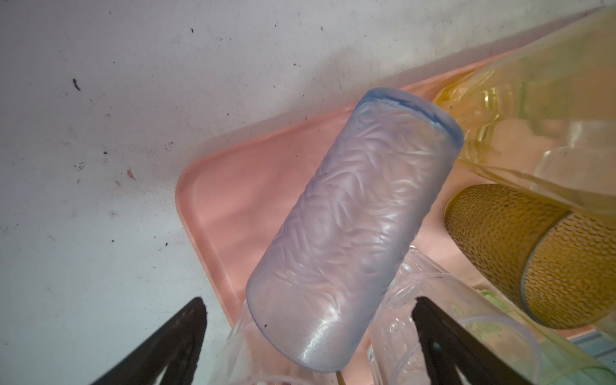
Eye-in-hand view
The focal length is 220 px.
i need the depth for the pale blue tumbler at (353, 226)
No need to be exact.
Depth: 108 mm.

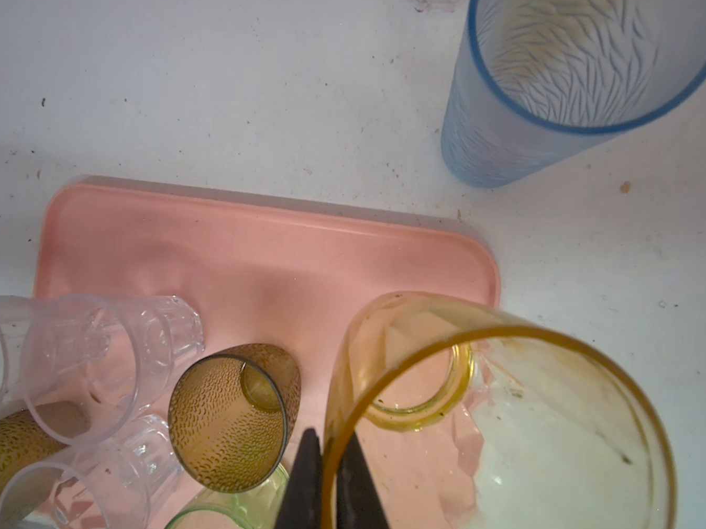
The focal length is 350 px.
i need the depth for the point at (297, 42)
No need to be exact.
Depth: 278 mm.

